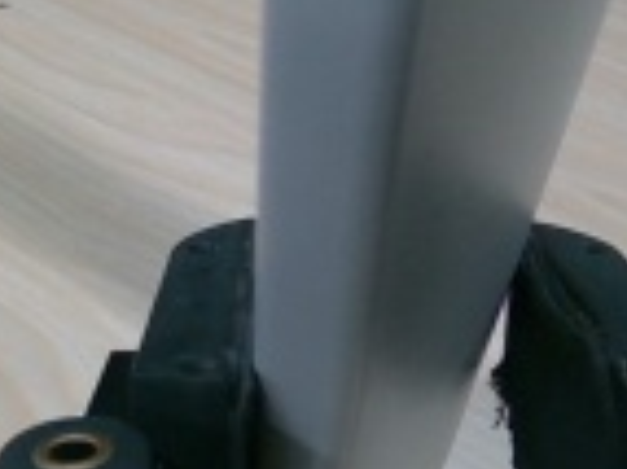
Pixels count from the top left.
[INFO] the point at column 151, row 273 depth estimate: 316 millimetres
[INFO] estimated 3D distance, the point at column 602, row 365 to the point at column 89, row 124: 319 millimetres
[INFO] depth to the point at column 199, row 142: 362 millimetres
[INFO] depth to the point at column 602, row 365: 75 millimetres
[INFO] the point at column 120, row 19 distance from lens: 419 millimetres
[INFO] viewer distance to the point at column 107, row 265: 319 millimetres
[INFO] distance from the point at column 177, row 173 to the point at column 199, row 142: 18 millimetres
